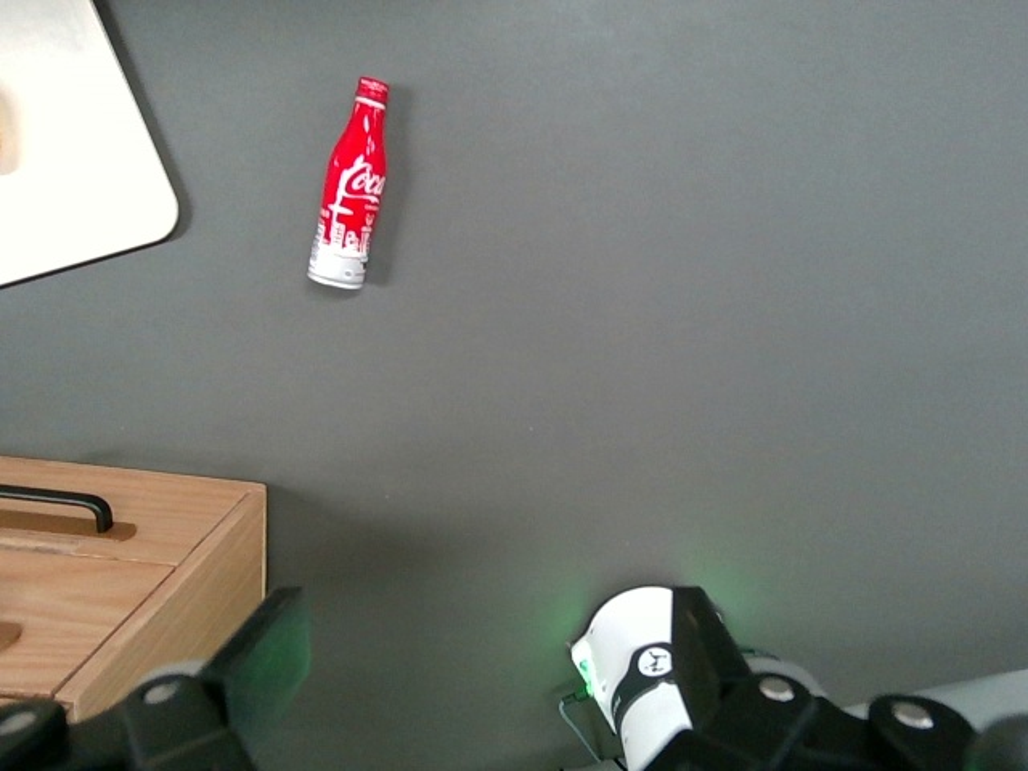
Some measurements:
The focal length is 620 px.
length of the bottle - 7.3in
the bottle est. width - 2.0in
